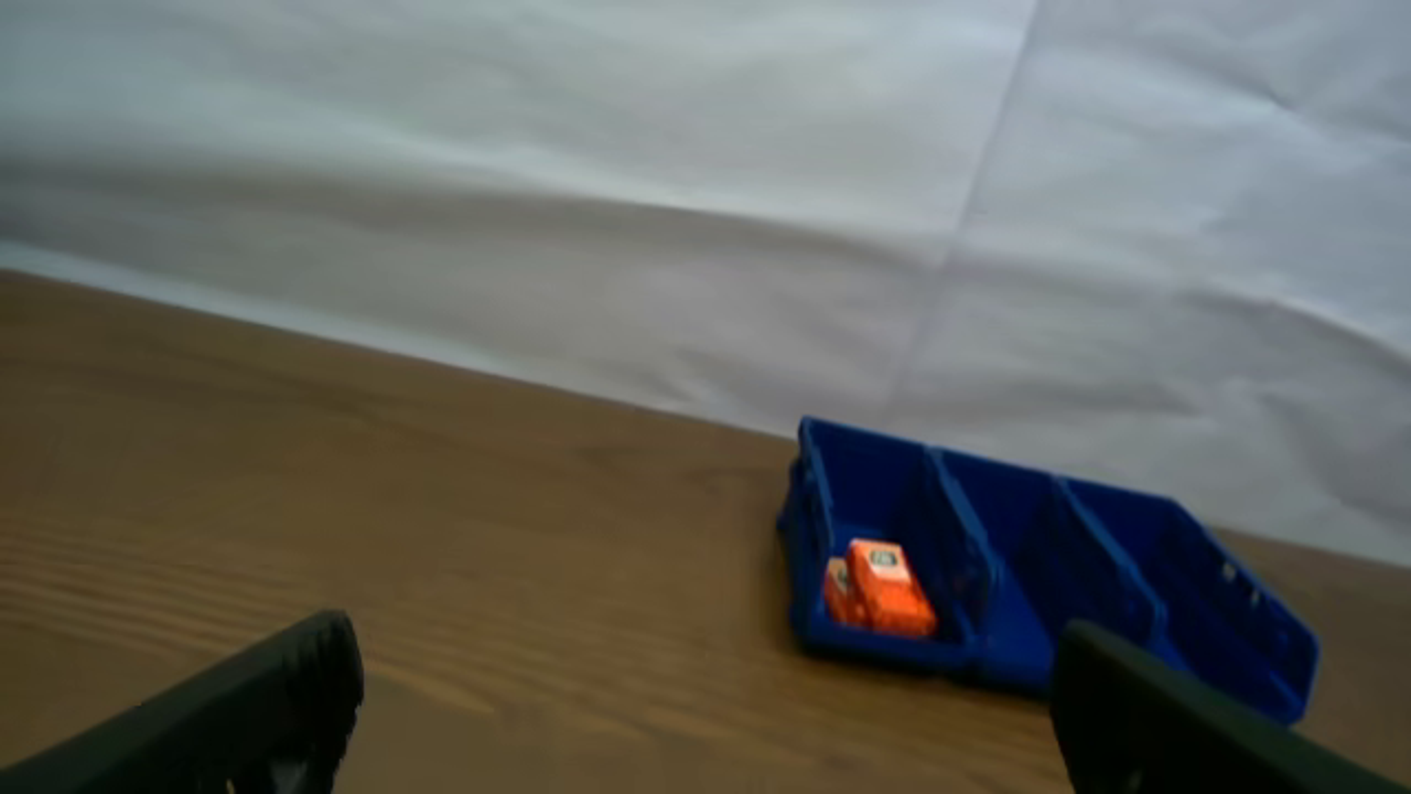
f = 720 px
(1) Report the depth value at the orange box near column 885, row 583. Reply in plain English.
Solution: The camera sees the orange box near column 885, row 583 at a depth of 41.5 cm.
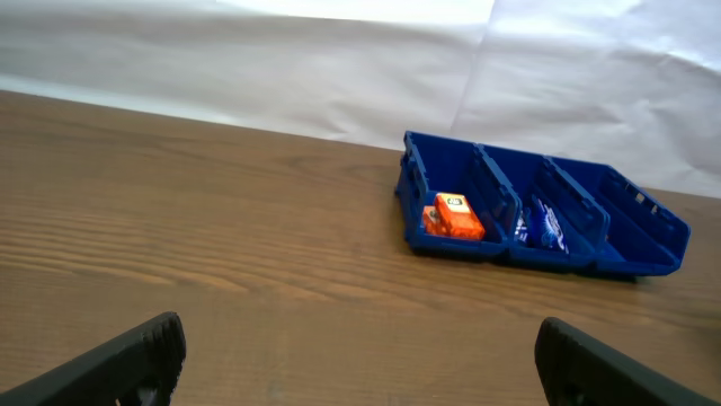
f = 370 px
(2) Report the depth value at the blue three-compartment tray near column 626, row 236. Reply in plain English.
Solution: The camera sees the blue three-compartment tray near column 626, row 236 at a depth of 44.5 cm.
